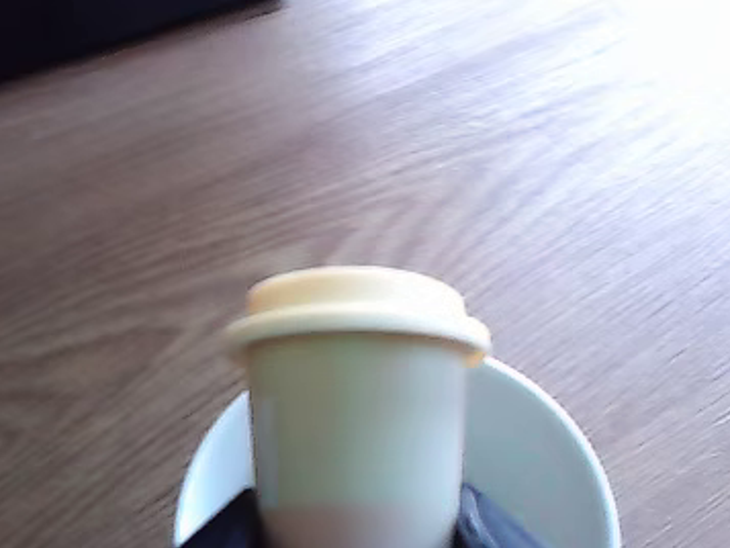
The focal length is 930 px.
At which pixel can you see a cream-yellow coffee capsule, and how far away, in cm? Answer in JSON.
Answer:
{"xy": [356, 428], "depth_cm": 11.4}

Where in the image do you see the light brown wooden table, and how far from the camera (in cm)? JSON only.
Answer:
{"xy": [27, 305], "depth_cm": 31.0}

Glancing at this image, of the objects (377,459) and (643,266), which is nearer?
(377,459)

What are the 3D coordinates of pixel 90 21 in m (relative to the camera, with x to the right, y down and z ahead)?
(-0.119, -0.110, 0.402)

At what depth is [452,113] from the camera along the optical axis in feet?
1.198

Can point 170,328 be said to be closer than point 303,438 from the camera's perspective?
No

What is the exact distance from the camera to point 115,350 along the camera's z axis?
29.7cm

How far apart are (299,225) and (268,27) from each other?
0.387ft

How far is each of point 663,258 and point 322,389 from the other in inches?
8.89

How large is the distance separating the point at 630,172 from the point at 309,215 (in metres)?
0.116

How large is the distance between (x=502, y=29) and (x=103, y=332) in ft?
0.691

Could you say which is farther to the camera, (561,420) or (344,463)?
(561,420)

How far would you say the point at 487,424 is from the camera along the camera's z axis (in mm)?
204

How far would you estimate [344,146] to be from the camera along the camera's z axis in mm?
355

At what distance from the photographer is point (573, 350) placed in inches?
11.50

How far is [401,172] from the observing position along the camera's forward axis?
0.346 meters

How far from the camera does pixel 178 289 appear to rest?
31.3 centimetres

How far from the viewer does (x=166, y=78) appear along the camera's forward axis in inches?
15.15

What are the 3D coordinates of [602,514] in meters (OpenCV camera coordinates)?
(0.045, 0.046, 0.178)
